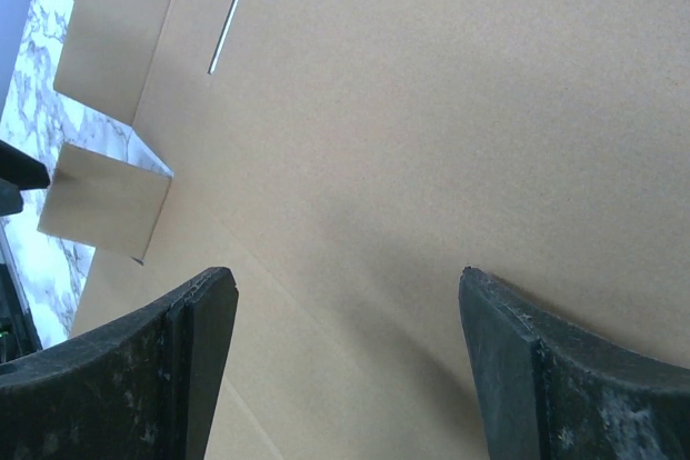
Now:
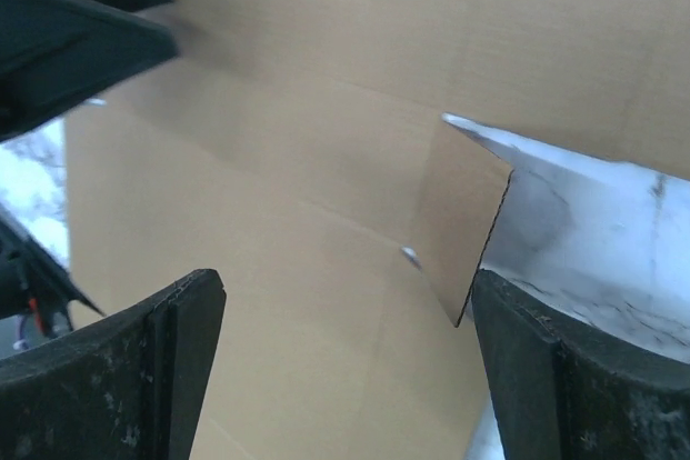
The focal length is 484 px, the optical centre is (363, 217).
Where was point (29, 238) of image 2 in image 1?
[28, 312]
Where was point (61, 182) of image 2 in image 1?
[79, 292]
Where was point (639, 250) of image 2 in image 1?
out of view
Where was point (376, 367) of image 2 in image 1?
out of view
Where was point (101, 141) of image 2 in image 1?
[133, 289]
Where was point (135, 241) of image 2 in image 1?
hidden
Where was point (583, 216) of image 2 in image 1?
out of view
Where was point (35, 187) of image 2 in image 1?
[52, 274]
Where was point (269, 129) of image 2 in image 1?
[328, 432]
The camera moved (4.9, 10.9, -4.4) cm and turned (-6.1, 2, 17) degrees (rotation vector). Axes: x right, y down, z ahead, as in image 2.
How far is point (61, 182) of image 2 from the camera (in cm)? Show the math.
Match in image 1: (79, 292)
Lens distortion: small
Without the rotation = (79, 292) rotated by (6.1, -2, -17) degrees = (89, 324)
Shift in y = 324 - 182 = 142 px
Pixels from centre = 324 - 217 = 107 px
Depth = (focal length · move down - pixels from centre · move ahead) / shift = (484 · 10.9 - 107 · (-4.4)) / 142 = (5275.6 - (-470.8)) / 142 = 5746.4 / 142 = 40.5 cm
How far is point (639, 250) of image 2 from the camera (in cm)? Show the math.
Match in image 1: out of view, so can't triangulate
Depth by eye ≈ 15.4 cm
